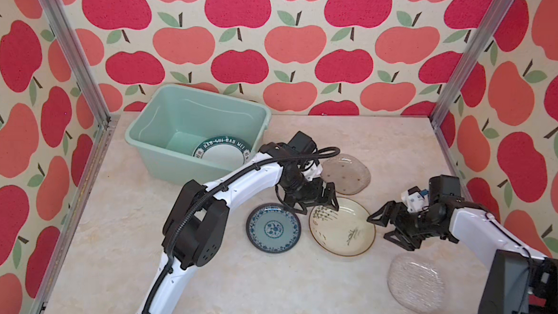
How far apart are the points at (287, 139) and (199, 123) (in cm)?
29.9
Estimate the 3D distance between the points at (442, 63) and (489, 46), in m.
0.13
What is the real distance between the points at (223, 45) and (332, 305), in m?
0.78
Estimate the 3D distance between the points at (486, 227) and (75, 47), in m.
1.10
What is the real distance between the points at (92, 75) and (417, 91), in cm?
108.9
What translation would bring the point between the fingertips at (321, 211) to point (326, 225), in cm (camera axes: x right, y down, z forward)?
2.2, 4.8, 4.4
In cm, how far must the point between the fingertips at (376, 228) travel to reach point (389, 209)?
9.5
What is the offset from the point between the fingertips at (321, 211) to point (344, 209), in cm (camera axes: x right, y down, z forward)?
7.9, 0.7, 6.8
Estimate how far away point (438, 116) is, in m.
1.24
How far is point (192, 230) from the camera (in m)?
0.60
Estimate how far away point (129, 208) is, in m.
1.01
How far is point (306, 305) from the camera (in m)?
0.83
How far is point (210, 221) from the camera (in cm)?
57.0
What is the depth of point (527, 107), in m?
0.85
